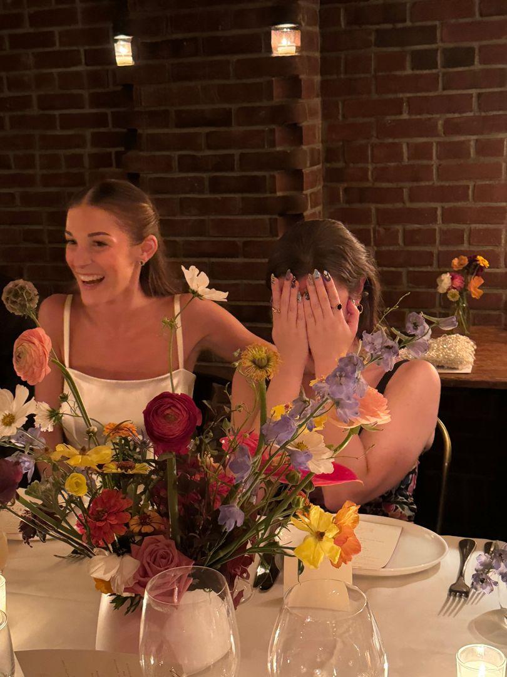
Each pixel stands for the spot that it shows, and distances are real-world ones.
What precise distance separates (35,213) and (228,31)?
1.16 m

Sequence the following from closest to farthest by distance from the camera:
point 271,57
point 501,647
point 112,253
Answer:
point 501,647 → point 112,253 → point 271,57

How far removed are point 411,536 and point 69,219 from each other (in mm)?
1309

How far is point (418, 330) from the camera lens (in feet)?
3.05

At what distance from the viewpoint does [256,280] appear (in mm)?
2936

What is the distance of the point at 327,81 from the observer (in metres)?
3.04

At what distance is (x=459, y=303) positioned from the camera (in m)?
2.82

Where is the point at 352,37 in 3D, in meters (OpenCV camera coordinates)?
(0.37, -1.11, 2.98)

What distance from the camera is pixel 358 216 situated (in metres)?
3.12

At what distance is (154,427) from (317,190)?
90.9 inches

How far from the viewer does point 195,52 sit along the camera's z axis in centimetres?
280

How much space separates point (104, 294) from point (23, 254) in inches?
52.8

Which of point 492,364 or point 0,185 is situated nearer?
point 492,364

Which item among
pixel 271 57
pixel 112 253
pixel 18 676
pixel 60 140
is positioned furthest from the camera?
pixel 60 140

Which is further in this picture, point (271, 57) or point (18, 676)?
point (271, 57)

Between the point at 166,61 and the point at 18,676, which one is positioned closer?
the point at 18,676

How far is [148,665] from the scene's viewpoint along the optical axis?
812mm

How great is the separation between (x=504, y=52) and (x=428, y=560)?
2.17 metres

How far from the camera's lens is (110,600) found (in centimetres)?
97

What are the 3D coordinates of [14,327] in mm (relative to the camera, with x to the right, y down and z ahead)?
(-810, -37, 2719)

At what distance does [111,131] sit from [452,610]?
8.37 feet

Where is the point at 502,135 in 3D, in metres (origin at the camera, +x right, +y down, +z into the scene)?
(0.91, -0.74, 2.93)

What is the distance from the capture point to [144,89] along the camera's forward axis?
287 centimetres
